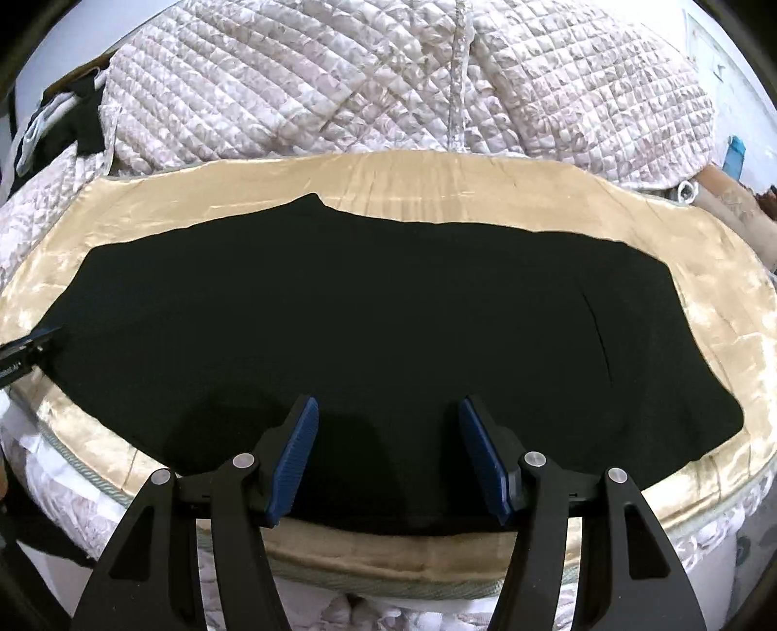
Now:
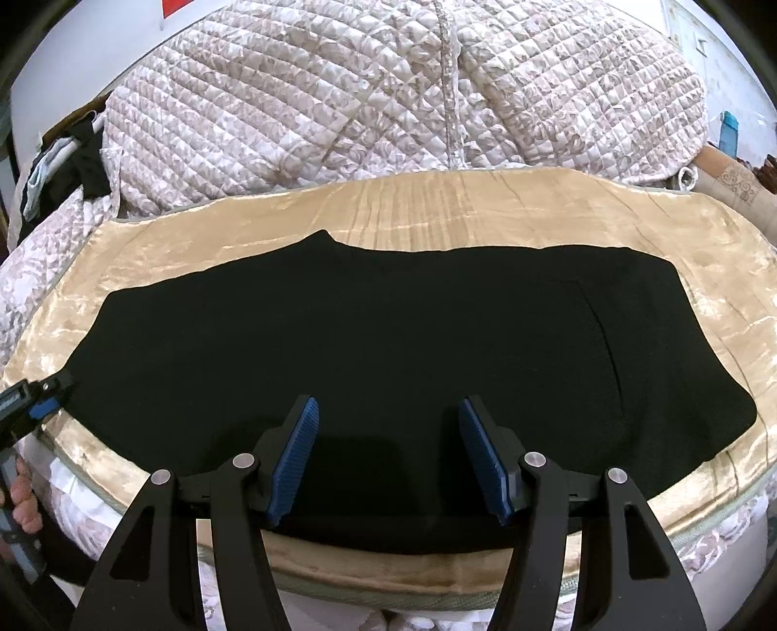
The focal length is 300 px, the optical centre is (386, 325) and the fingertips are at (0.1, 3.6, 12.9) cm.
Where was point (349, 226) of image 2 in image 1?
[341, 194]
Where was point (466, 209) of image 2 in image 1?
[462, 189]
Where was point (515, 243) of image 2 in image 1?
[509, 224]
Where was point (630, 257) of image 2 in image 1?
[625, 253]
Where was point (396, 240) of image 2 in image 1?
[388, 210]
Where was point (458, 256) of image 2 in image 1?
[450, 230]
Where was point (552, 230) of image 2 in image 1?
[548, 218]
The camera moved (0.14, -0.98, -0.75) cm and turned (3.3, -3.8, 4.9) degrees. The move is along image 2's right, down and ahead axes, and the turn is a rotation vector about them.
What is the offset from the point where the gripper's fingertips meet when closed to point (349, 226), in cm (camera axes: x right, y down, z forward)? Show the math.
Same point in image 1: (341, 194)
Lens distortion: small
Corrected for the turn = (341, 194) rotated by (-3.3, 3.8, -4.9) degrees = (352, 218)
Disparity in y = 218 - 226 = -8 px, too small to triangulate
Depth: about 29.9 cm
Right of the camera: about -3.9 cm
Down from the camera: about -10.4 cm
Offset = (right, down, depth) - fingertips = (-3.9, -10.4, 29.9) - (0.1, 3.6, 12.9) = (-4.0, -14.0, 17.0) cm
Between the fingers? no
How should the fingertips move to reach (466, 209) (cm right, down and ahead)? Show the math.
Same point in image 1: (462, 189)
Lens distortion: too large to triangulate
Depth: about 29.1 cm
Right of the camera: about 8.4 cm
Down from the camera: about -12.2 cm
Offset = (right, down, depth) - fingertips = (8.4, -12.2, 29.1) - (0.1, 3.6, 12.9) = (8.3, -15.8, 16.2) cm
Between the fingers? no
